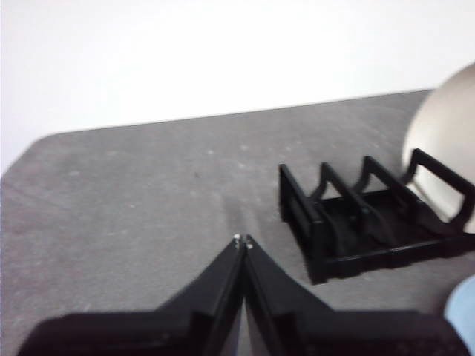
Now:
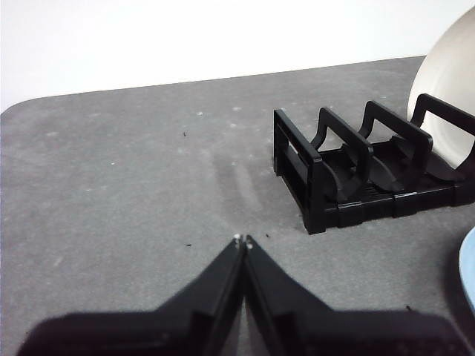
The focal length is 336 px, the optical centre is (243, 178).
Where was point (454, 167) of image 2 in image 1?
[445, 221]
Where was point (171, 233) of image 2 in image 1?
[187, 280]
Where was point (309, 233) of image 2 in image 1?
[313, 283]
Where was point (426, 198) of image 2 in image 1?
[419, 250]
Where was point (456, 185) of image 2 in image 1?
[446, 239]
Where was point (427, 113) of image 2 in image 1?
[420, 166]
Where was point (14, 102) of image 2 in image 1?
[37, 138]
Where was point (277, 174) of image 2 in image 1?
[283, 220]
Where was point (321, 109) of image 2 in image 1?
[323, 163]
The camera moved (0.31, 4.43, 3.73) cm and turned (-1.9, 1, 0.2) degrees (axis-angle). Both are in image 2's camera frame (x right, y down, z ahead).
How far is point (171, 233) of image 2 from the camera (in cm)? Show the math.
In image 1: (187, 280)
Lens distortion: small
Corrected for the turn = (187, 280) rotated by (1.9, -1, -0.2) degrees = (182, 268)
Disparity in y = 268 − 233 = 35 px
Pixels from centre = 268 − 178 = 90 px
Depth = (focal length × move down − pixels from centre × move ahead) ÷ disparity = (336 × 4.43 − 90 × 3.73) ÷ 35 = (1488.48 − 335.7) ÷ 35 = 1152.78 ÷ 35 = 32.9 cm
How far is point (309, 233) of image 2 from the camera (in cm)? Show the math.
In image 1: (313, 283)
Lens distortion: small
Corrected for the turn = (313, 283) rotated by (1.9, -1, -0.2) degrees = (307, 270)
Disparity in y = 270 − 233 = 37 px
Pixels from centre = 270 − 178 = 92 px
Depth = (focal length × move down − pixels from centre × move ahead) ÷ disparity = (336 × 4.43 − 92 × 3.73) ÷ 37 = (1488.48 − 343.16) ÷ 37 = 1145.32 ÷ 37 = 31.0 cm
